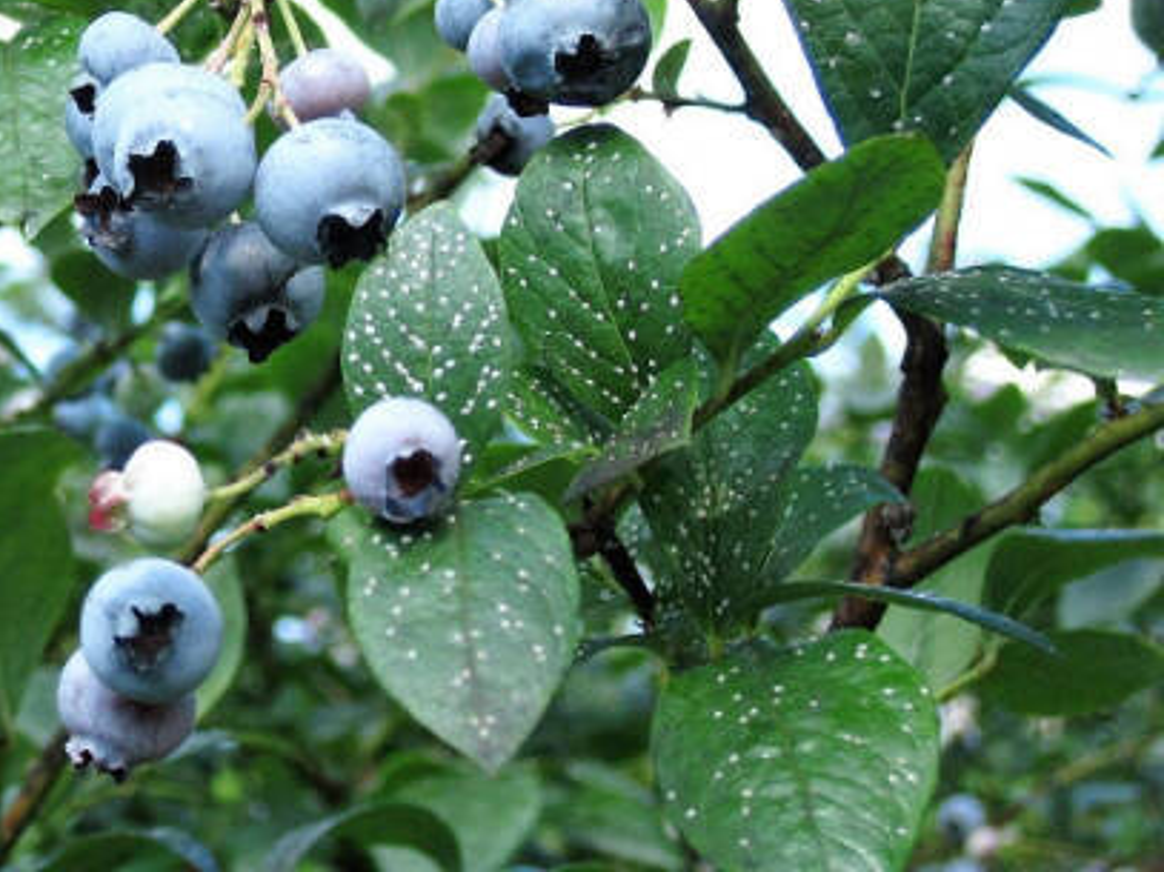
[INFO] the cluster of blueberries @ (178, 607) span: 4.6 centimeters
